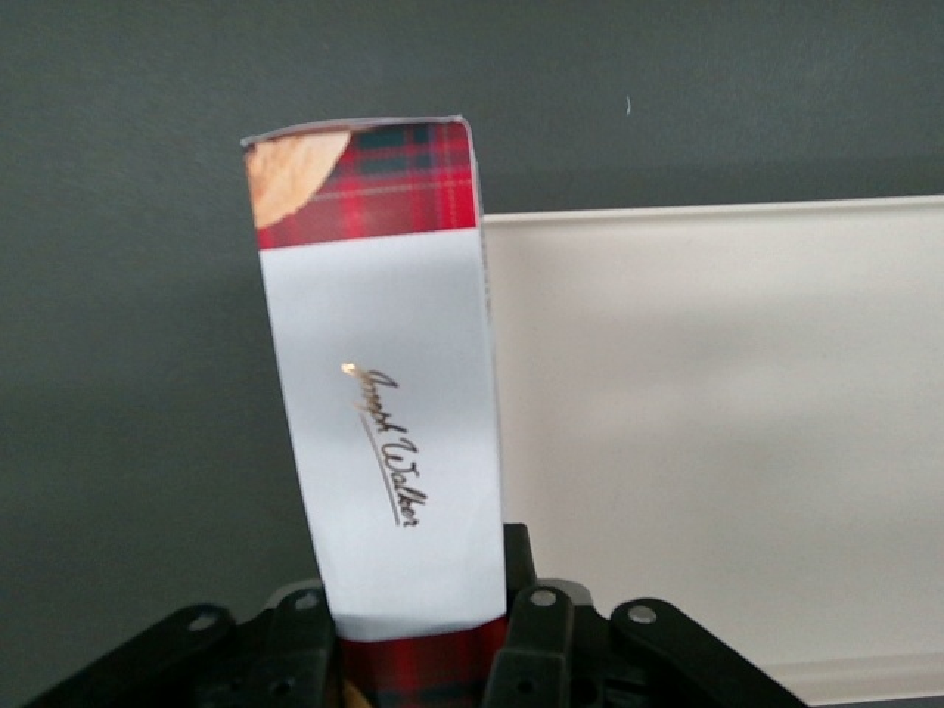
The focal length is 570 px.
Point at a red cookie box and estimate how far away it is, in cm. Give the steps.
Location: (381, 368)
Endpoints: (289, 431), (496, 399)
Span in pixels = √((496 - 289)² + (431 - 399)²) = 209 px
Actual span ≈ 3.4 cm
Distance = focal length · actual span / span in pixels = 570 · 3.4 / 209 = 9.3 cm
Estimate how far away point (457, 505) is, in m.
0.097
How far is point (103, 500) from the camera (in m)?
0.278
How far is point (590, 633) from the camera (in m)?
0.110
